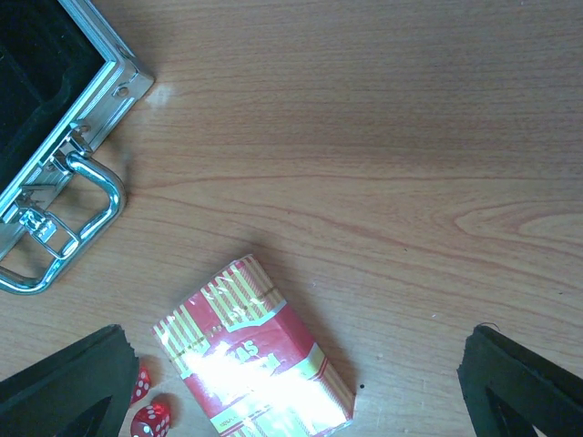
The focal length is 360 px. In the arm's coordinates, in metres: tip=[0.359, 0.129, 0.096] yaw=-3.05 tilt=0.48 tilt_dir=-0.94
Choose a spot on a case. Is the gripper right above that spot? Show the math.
Case: at (71, 77)
Where the gripper would land: (341, 279)
Offset right in the picture ≈ -0.129 m
Offset up in the picture ≈ 0.099 m
Picture right, in the arm's axes = (cos(yaw), sin(yaw)) = (cos(-3.05), sin(-3.05)) = (-0.996, -0.091)
Picture up, in the arm's axes = (-sin(yaw), cos(yaw)) = (0.091, -0.996)
Move = offset right × picture right + offset up × picture up = -0.129 × (-0.996, -0.091) + 0.099 × (0.091, -0.996) = (0.137, -0.087) m
Target = tip + move = (0.359, 0.129) + (0.137, -0.087) = (0.496, 0.042) m
Distance to move = √(0.137² + (-0.087)²) = 0.162 m
Lined up (within 0.02 m)? 0.162 ≥ 0.02, so no
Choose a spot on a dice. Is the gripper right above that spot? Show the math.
Dice: at (150, 422)
Where the gripper would land: (341, 279)
Offset right in the picture ≈ -0.103 m
Offset up in the picture ≈ -0.084 m
Picture right, in the arm's axes = (cos(yaw), sin(yaw)) = (cos(-3.05), sin(-3.05)) = (-0.996, -0.091)
Picture up, in the arm's axes = (-sin(yaw), cos(yaw)) = (0.091, -0.996)
Move = offset right × picture right + offset up × picture up = -0.103 × (-0.996, -0.091) + (-0.084) × (0.091, -0.996) = (0.095, 0.093) m
Target = tip + move = (0.359, 0.129) + (0.095, 0.093) = (0.454, 0.222) m
Distance to move = √(0.095² + 0.093²) = 0.133 m
Lined up (within 0.02 m)? 0.133 ≥ 0.02, so no
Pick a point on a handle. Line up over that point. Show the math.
Handle: at (13, 282)
Where the gripper would land: (341, 279)
Offset right in the picture ≈ -0.193 m
Offset up in the picture ≈ -0.010 m
Picture right, in the arm's axes = (cos(yaw), sin(yaw)) = (cos(-3.05), sin(-3.05)) = (-0.996, -0.091)
Picture up, in the arm's axes = (-sin(yaw), cos(yaw)) = (0.091, -0.996)
Move = offset right × picture right + offset up × picture up = -0.193 × (-0.996, -0.091) + (-0.010) × (0.091, -0.996) = (0.191, 0.028) m
Target = tip + move = (0.359, 0.129) + (0.191, 0.028) = (0.550, 0.157) m
Distance to move = √(0.191² + 0.028²) = 0.193 m
Already lined up (within 0.02 m)? 0.193 ≥ 0.02, so no
